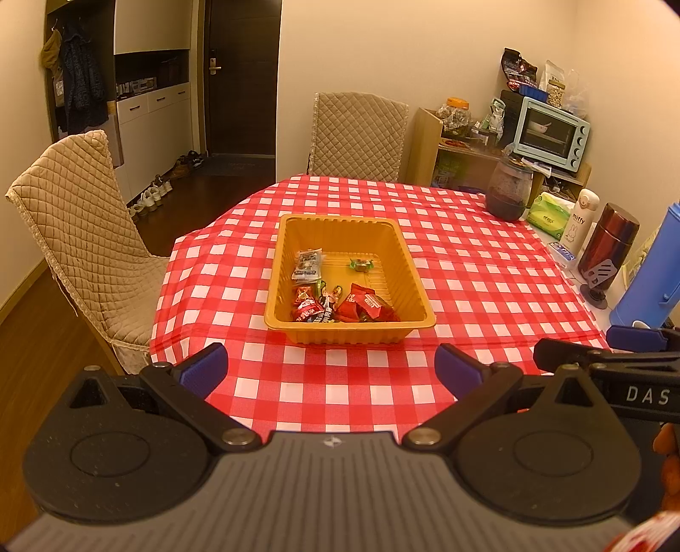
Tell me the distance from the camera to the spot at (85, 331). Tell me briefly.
The spot at (85, 331) sits 126.2 centimeters from the camera.
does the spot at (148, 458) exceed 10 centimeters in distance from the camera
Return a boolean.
false
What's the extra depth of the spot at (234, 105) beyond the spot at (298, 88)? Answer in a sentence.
Along the optical axis, the spot at (234, 105) is offset behind the spot at (298, 88) by 148.5 centimeters.
